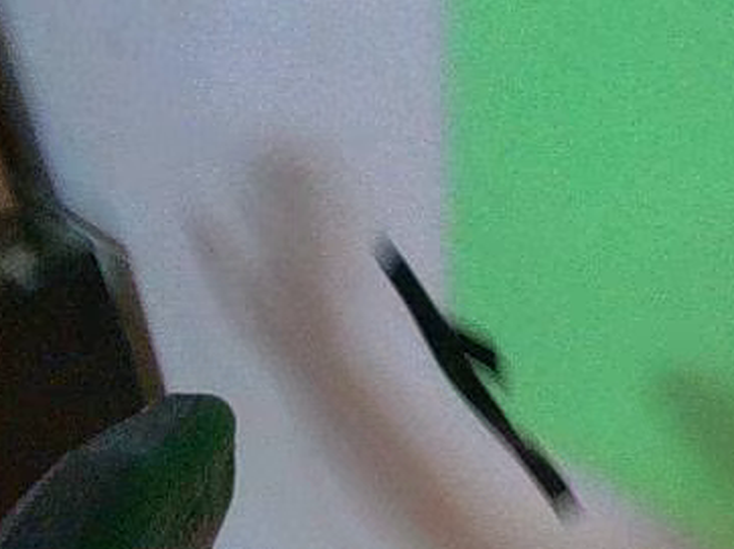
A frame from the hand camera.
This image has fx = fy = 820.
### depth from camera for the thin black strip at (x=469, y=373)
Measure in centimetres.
32.2 centimetres

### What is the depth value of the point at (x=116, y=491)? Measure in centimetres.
7.4 centimetres

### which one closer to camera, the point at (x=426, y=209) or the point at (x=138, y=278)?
The point at (x=426, y=209)

